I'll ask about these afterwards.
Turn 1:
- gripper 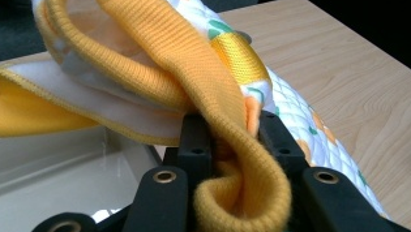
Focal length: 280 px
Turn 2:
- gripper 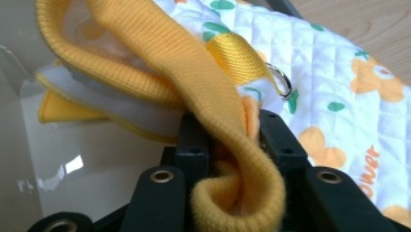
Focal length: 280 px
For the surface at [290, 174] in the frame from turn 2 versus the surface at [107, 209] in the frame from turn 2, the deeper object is the surface at [107, 209] in the frame from turn 2.
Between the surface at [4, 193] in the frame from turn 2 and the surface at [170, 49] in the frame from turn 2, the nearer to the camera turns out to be the surface at [170, 49] in the frame from turn 2.
